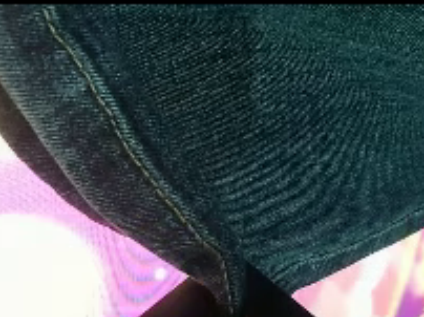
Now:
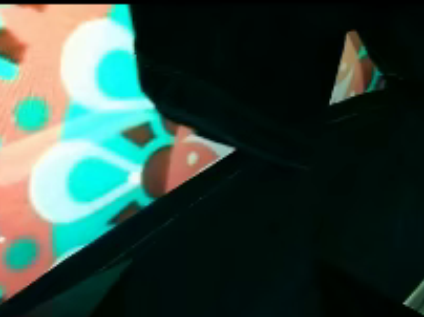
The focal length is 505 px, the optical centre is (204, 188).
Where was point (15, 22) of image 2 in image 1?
out of view
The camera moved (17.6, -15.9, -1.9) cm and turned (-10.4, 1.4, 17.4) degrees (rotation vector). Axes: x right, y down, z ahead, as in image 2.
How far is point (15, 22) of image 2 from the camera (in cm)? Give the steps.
Same point in image 1: out of view, so can't triangulate
Depth ≈ 18.4 cm
